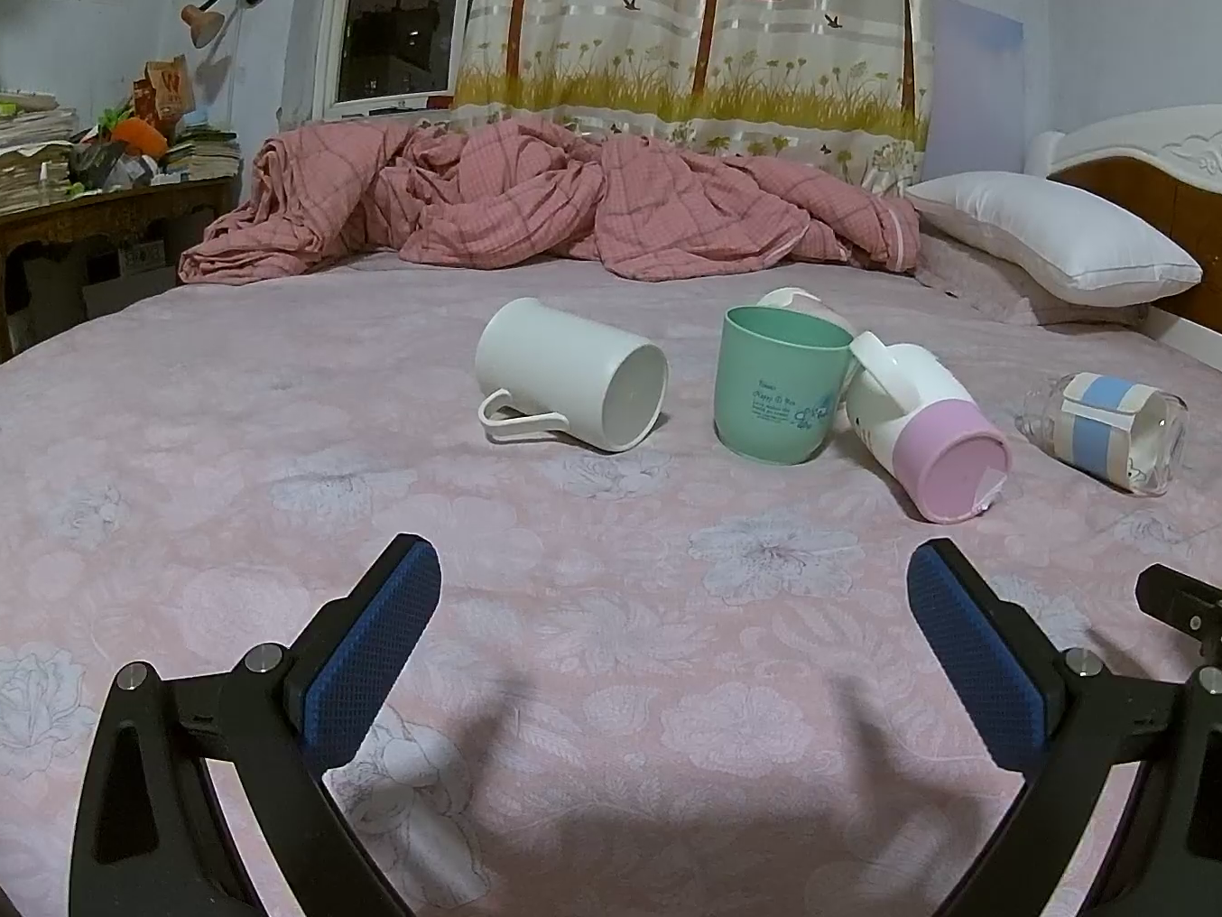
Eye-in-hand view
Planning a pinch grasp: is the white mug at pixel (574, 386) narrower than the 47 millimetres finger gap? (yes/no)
No.
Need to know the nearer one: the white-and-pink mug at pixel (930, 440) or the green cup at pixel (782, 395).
The white-and-pink mug.
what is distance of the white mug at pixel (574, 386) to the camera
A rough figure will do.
33 centimetres.
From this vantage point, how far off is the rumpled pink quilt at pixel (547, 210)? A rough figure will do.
96 centimetres.
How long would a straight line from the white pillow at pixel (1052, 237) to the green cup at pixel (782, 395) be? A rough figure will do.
74 centimetres.
